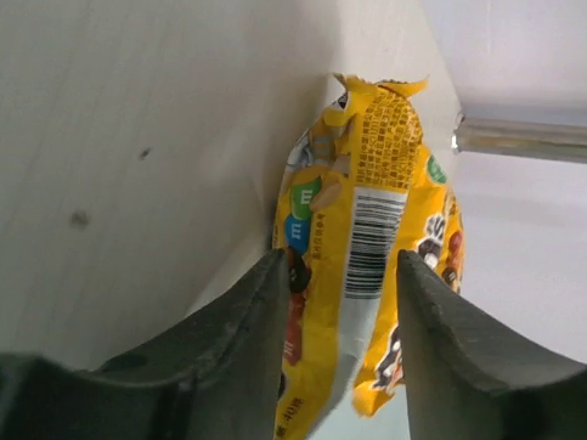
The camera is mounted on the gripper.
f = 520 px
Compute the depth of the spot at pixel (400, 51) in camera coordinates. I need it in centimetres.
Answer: 24.2 centimetres
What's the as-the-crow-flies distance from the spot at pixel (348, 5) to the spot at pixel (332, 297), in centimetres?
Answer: 10.9 centimetres
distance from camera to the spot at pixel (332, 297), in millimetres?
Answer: 146 millimetres
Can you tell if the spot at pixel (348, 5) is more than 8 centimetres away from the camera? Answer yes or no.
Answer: Yes
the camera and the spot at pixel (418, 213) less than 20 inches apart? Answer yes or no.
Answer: Yes
